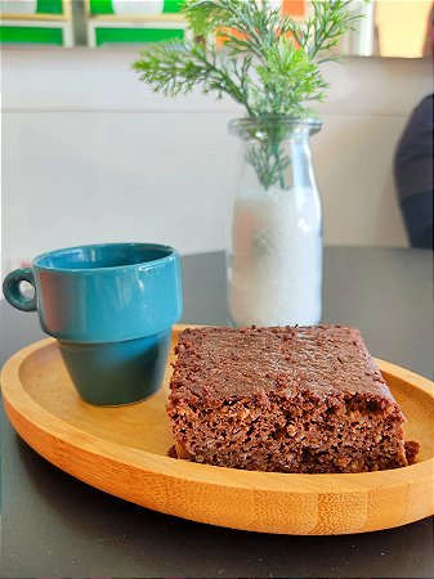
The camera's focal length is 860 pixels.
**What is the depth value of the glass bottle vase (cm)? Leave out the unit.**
46.4

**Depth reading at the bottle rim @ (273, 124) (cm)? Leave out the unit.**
44.7

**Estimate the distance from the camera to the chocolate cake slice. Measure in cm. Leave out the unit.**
33.0

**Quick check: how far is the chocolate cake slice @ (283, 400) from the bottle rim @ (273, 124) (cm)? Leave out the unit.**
17.4

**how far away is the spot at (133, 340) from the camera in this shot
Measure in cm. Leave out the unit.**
38.9

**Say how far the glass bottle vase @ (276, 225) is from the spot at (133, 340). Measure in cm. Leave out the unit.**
11.8

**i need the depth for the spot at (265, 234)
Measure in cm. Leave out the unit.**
46.7

